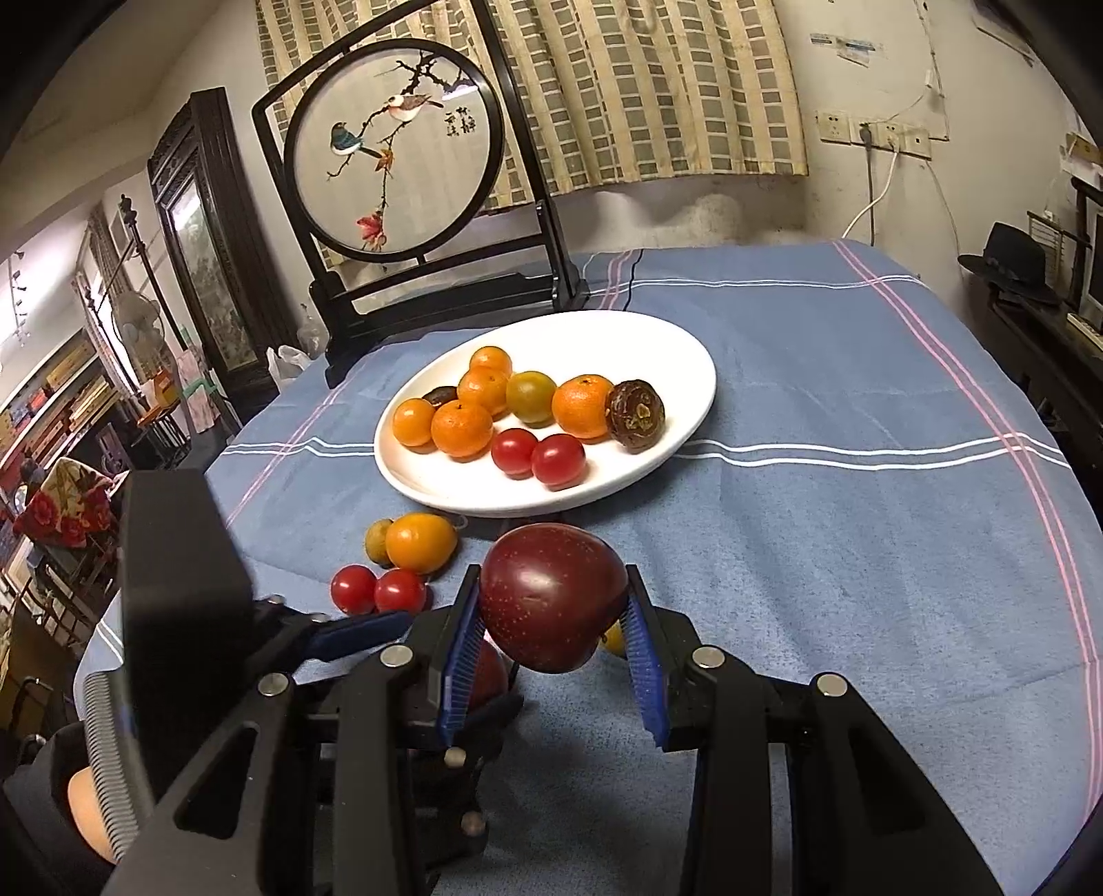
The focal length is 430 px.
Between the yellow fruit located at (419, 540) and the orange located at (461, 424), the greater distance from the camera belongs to the orange.
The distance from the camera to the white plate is 358 mm.
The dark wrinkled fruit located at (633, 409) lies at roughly 251 mm from the camera.
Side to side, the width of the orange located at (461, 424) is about 44 mm.
